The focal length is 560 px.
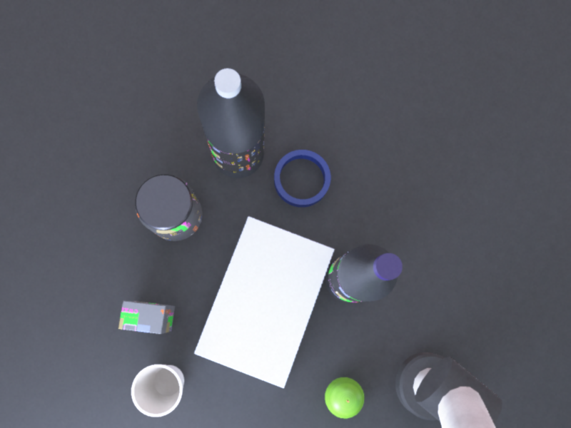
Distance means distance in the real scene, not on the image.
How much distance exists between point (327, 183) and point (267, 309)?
9.19 inches

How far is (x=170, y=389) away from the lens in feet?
2.897

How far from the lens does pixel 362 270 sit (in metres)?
0.699

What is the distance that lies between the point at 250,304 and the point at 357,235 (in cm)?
22.1

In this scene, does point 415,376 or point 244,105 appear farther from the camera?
point 415,376

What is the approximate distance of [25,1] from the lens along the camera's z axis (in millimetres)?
983

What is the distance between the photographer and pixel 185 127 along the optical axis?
95.8 centimetres

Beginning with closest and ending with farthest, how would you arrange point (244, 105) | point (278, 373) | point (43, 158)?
point (244, 105)
point (278, 373)
point (43, 158)

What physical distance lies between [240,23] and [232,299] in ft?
1.612

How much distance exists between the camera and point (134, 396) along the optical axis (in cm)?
78.8

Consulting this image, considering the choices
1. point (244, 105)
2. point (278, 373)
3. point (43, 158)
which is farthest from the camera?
point (43, 158)

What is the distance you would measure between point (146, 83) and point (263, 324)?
1.519 ft

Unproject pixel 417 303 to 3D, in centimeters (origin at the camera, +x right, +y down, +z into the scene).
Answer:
(22.0, 14.9, 92.6)

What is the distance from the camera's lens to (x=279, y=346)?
2.763 feet

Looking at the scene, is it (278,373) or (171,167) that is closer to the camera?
(278,373)

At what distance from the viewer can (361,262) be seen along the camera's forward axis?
0.706 meters

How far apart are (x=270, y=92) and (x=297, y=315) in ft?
1.282

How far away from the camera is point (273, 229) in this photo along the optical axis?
0.871 metres

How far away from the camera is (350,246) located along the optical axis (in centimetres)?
93.7

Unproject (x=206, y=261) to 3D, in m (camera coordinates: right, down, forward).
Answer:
(-0.130, 0.078, 0.922)

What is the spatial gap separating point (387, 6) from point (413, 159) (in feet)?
0.942

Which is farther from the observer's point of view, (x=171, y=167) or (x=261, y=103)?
(x=171, y=167)

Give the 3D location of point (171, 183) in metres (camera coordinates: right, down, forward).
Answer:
(-0.167, -0.044, 0.818)
